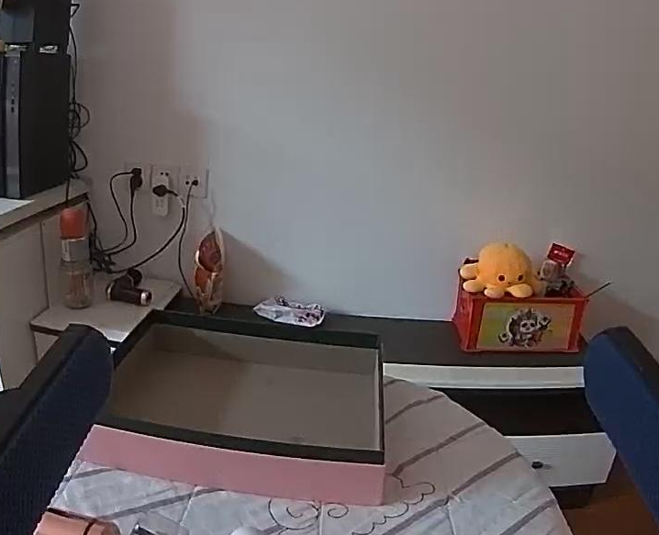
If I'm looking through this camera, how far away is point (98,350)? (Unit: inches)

Approx. 4.2 inches

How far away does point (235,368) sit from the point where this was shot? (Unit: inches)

Approx. 26.4 inches

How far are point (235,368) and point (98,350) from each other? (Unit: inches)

Approx. 22.7 inches

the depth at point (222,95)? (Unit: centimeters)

Approx. 150.2 centimeters

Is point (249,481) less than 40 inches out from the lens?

Yes

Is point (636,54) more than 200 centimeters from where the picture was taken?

No

